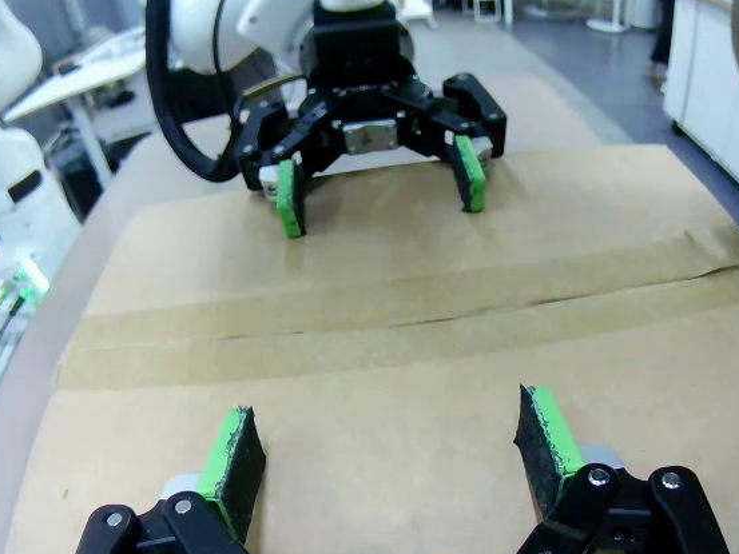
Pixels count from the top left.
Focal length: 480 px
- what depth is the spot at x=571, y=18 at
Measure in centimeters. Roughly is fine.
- 403 centimeters
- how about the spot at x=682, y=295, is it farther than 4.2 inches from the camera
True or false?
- true
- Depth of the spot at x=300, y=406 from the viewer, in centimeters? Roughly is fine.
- 16 centimeters
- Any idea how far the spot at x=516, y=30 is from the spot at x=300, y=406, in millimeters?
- 4319 millimeters
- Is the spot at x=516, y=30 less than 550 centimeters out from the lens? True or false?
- true
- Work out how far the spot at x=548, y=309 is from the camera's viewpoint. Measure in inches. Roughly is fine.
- 7 inches
